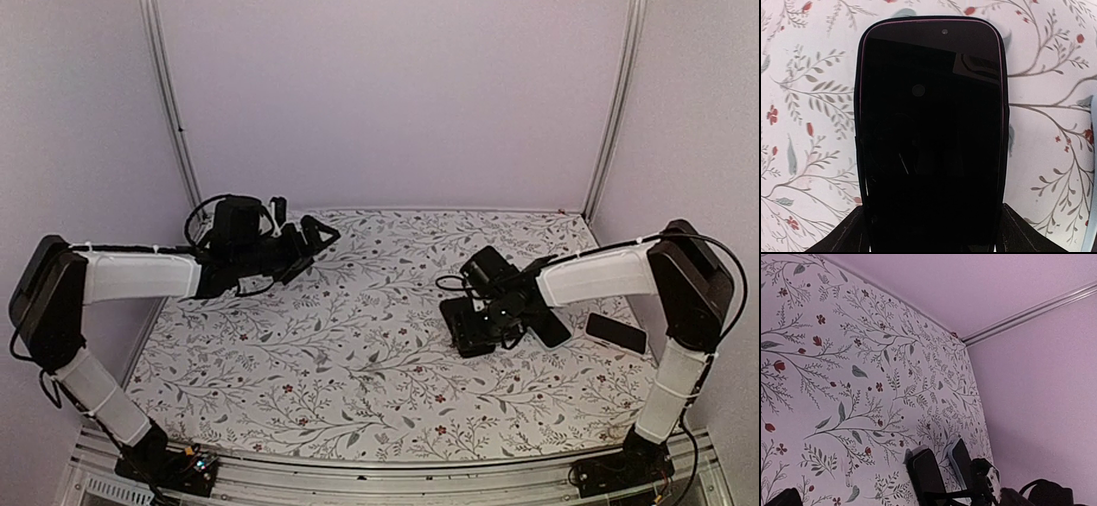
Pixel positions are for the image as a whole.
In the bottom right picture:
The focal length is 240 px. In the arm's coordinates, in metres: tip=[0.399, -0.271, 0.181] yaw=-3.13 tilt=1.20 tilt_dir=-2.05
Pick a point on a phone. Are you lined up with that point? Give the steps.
Phone: pixel (925, 480)
Going straight down, the gripper lands at: (763, 494)
Offset right in the picture ≈ 0.265 m
Offset up in the picture ≈ 0.048 m
Picture right, in the arm's axes = (cos(yaw), sin(yaw)) = (cos(-3.13), sin(-3.13)) = (-1.000, -0.012)
Picture up, in the arm's axes = (-sin(yaw), cos(yaw)) = (0.012, -1.000)
Move = offset right × picture right + offset up × picture up = 0.265 × (-1.000, -0.012) + 0.048 × (0.012, -1.000) = (-0.264, -0.051) m
New position = tip + move = (0.399, -0.271) + (-0.264, -0.051) = (0.135, -0.322) m
Distance to move = √((-0.264)² + (-0.051)²) = 0.269 m
Lined up (within 0.02 m)? 0.269 ≥ 0.02, so no
